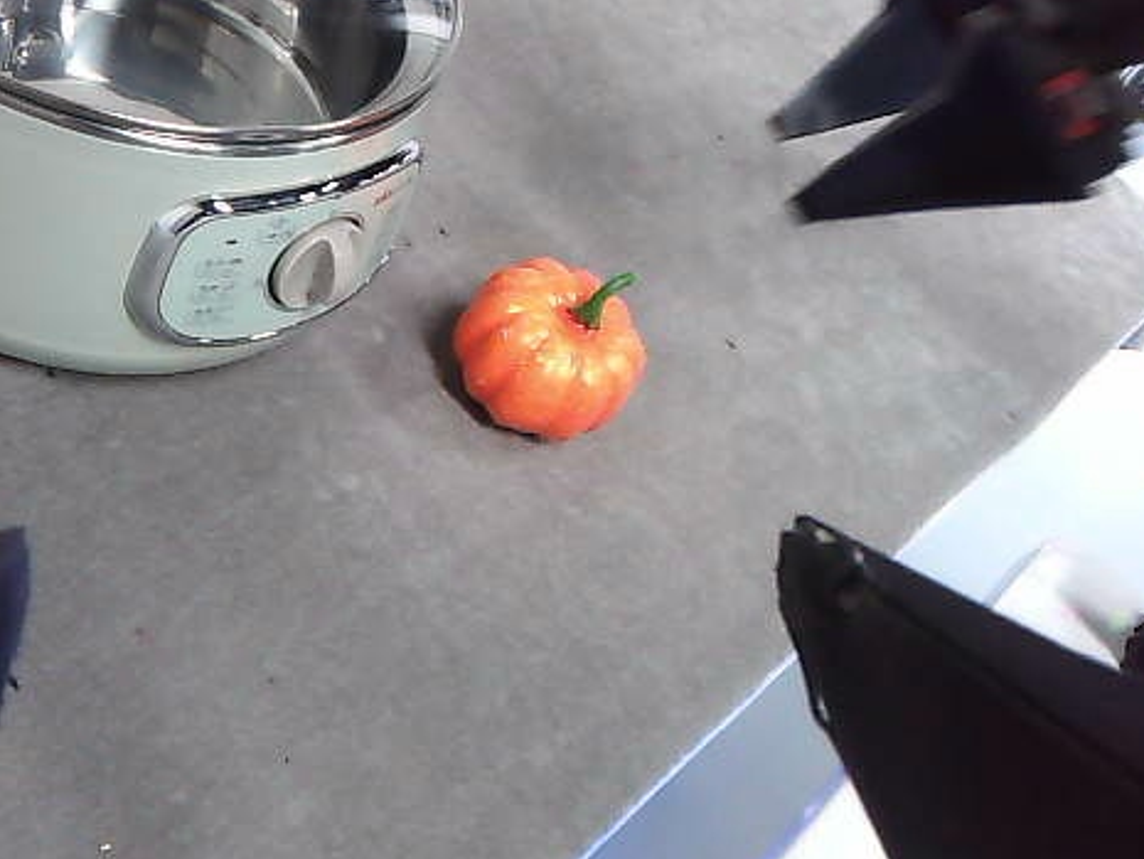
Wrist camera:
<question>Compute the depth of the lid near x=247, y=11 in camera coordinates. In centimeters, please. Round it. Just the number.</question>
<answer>50</answer>
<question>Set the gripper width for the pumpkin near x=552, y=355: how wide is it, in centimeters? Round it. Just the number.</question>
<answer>8</answer>
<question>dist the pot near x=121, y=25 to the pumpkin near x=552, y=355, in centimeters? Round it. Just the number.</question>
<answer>24</answer>
